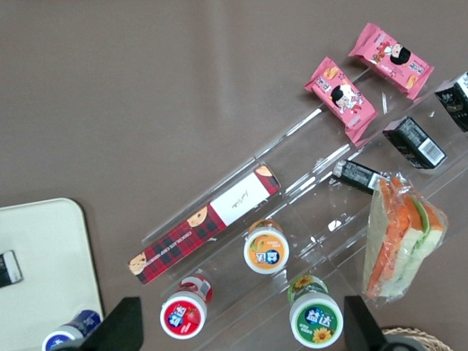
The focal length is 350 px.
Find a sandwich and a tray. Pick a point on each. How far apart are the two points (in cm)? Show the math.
Sandwich: pixel (399, 244), depth ≈ 34.9 cm
Tray: pixel (30, 244), depth ≈ 58.3 cm
Offset in the image plane ≈ 53.8 cm
Depth offset = 58.3 - 34.9 = 23.4 cm
Straight-line distance = sqrt(offset in the image plane^2 + depth offset^2) = sqrt(53.8^2 + 23.4^2) = 58.7 cm
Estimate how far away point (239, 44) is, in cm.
57.1
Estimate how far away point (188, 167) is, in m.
0.580
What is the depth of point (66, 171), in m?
0.580
